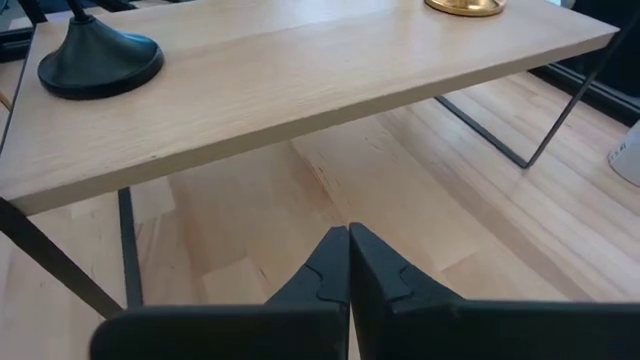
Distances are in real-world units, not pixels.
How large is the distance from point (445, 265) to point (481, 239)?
4.7 centimetres

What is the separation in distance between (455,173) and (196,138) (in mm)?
278

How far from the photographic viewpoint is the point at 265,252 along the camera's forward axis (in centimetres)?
28.1

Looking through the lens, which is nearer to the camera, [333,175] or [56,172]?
[56,172]

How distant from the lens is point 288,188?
331 millimetres

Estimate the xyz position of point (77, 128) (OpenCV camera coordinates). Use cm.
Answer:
(-12.3, -2.7, 16.3)

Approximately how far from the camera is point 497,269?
270mm

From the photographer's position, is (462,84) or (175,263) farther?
(175,263)

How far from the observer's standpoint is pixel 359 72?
0.677ft

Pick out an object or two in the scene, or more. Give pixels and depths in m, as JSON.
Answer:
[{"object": "table", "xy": [340, 68], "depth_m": 0.210}]

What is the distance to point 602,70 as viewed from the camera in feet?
1.43

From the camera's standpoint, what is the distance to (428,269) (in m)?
0.27

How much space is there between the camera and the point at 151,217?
0.30 m

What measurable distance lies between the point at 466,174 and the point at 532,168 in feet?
0.25

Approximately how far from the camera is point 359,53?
0.737 feet

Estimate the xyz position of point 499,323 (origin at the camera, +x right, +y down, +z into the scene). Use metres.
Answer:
(0.020, 0.015, 0.035)

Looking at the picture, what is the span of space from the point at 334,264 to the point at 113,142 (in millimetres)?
138

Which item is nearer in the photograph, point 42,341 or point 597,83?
point 42,341
